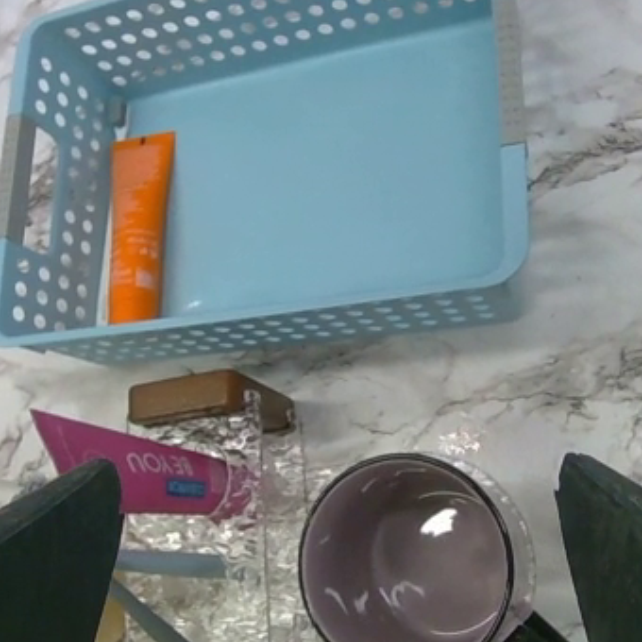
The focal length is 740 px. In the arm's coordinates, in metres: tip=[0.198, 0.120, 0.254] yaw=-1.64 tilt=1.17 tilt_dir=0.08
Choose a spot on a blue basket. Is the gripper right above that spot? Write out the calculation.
Blue basket: at (505, 93)
Where the gripper would land: (519, 543)
Gap right in the picture ≈ 0.020 m
Gap up in the picture ≈ 0.193 m
Picture right, in the arm's axes = (cos(yaw), sin(yaw)) = (cos(-1.64), sin(-1.64)) = (-0.069, -0.998)
Picture up, in the arm's axes = (-sin(yaw), cos(yaw)) = (0.998, -0.069)
Move = gap right × picture right + gap up × picture up = 0.020 × (-0.069, -0.998) + 0.193 × (0.998, -0.069) = (0.191, -0.033) m
New position = tip + move = (0.198, 0.120) + (0.191, -0.033) = (0.389, 0.087) m
Distance to move = √(0.191² + (-0.033)²) = 0.194 m
Lined up (within 0.02 m)? 0.194 ≥ 0.02, so no
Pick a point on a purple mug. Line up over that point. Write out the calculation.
Purple mug: at (410, 567)
Where the gripper would land: (519, 543)
Gap right in the picture ≈ -0.055 m
Gap up in the picture ≈ -0.011 m
Picture right, in the arm's axes = (cos(yaw), sin(yaw)) = (cos(-1.64), sin(-1.64)) = (-0.069, -0.998)
Picture up, in the arm's axes = (-sin(yaw), cos(yaw)) = (0.998, -0.069)
Move = gap right × picture right + gap up × picture up = -0.055 × (-0.069, -0.998) + (-0.011) × (0.998, -0.069) = (-0.007, 0.056) m
New position = tip + move = (0.198, 0.120) + (-0.007, 0.056) = (0.191, 0.176) m
Distance to move = √((-0.007)² + 0.056²) = 0.056 m
Lined up to begin with (within 0.02 m)? 0.056 ≥ 0.02, so no
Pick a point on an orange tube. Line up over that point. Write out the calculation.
Orange tube: at (138, 225)
Where the gripper would land: (519, 543)
Gap right in the picture ≈ -0.216 m
Gap up in the picture ≈ 0.197 m
Picture right, in the arm's axes = (cos(yaw), sin(yaw)) = (cos(-1.64), sin(-1.64)) = (-0.069, -0.998)
Picture up, in the arm's axes = (-sin(yaw), cos(yaw)) = (0.998, -0.069)
Move = gap right × picture right + gap up × picture up = -0.216 × (-0.069, -0.998) + 0.197 × (0.998, -0.069) = (0.212, 0.202) m
New position = tip + move = (0.198, 0.120) + (0.212, 0.202) = (0.410, 0.322) m
Distance to move = √(0.212² + 0.202²) = 0.293 m
Lined up to begin with (within 0.02 m)? 0.293 ≥ 0.02, so no
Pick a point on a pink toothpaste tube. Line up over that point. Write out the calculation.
Pink toothpaste tube: at (138, 471)
Where the gripper would land: (519, 543)
Gap right in the picture ≈ -0.136 m
Gap up in the picture ≈ 0.027 m
Picture right, in the arm's axes = (cos(yaw), sin(yaw)) = (cos(-1.64), sin(-1.64)) = (-0.069, -0.998)
Picture up, in the arm's axes = (-sin(yaw), cos(yaw)) = (0.998, -0.069)
Move = gap right × picture right + gap up × picture up = -0.136 × (-0.069, -0.998) + 0.027 × (0.998, -0.069) = (0.036, 0.134) m
New position = tip + move = (0.198, 0.120) + (0.036, 0.134) = (0.234, 0.254) m
Distance to move = √(0.036² + 0.134²) = 0.139 m
Lined up to begin with (within 0.02 m)? 0.139 ≥ 0.02, so no
